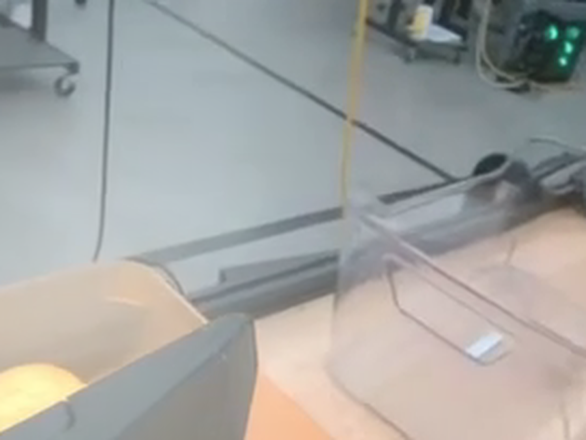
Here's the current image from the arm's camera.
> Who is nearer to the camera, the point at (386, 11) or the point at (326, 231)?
The point at (326, 231)
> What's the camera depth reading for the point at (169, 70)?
3.09 m
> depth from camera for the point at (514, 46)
3.98 m
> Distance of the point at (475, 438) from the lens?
0.36 m
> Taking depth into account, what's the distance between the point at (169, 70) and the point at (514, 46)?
2.06 m
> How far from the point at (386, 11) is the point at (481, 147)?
1.75 m
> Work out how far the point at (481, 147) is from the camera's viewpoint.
2.98 m
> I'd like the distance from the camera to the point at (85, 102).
2.65 m
